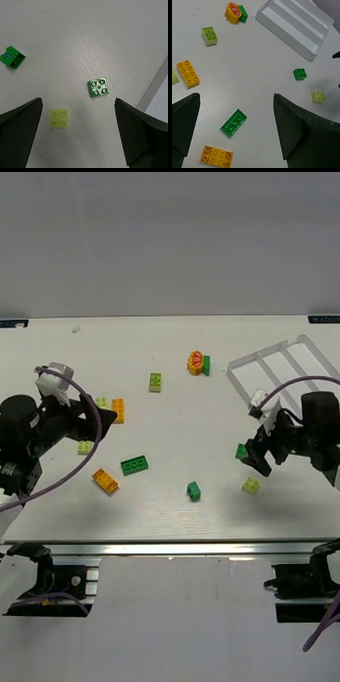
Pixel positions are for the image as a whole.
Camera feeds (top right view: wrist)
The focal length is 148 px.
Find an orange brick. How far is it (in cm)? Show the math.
Location: (217, 156)
Opposite edges: (203, 153), (231, 160)
Apparent size = sqrt((231 - 203)^2 + (160 - 153)^2) = 29 px
Real size ≈ 6.2 cm
Distance from the camera = focal length * real size / apparent size = 148 * 6.2 / 29 = 31.6 cm
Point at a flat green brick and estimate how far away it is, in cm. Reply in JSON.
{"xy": [234, 123], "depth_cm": 35.5}
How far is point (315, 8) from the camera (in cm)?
63.7
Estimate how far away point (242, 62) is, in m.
0.44
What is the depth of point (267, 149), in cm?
36.1
